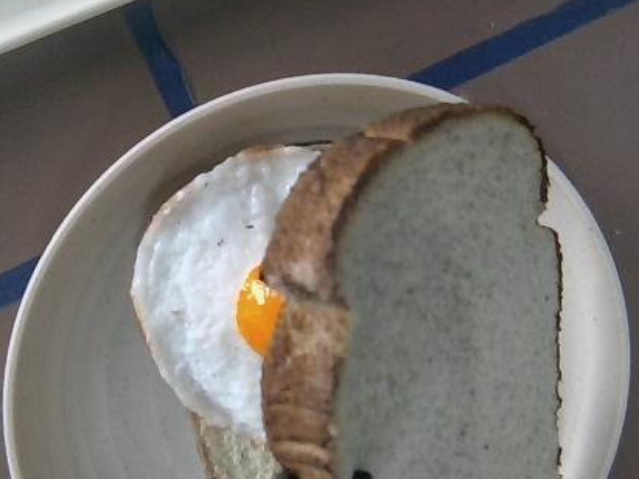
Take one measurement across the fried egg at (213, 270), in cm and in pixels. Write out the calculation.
True size ≈ 7.7 cm
Edges: (188, 408), (235, 155)
Size in pixels = √((235 − 188)² + (408 − 155)²) = 257 px
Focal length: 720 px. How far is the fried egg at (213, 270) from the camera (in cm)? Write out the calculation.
Distance = focal length × true size ÷ size in pixels = 720 × 7.7 ÷ 257 = 21.6 cm
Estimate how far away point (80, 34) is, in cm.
21.8
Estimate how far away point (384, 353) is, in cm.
14.3
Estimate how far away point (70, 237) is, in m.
0.200
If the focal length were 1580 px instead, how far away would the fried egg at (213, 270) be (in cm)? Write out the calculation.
Distance = focal length × true size ÷ size in pixels = 1580 × 7.7 ÷ 257 = 47.3 cm
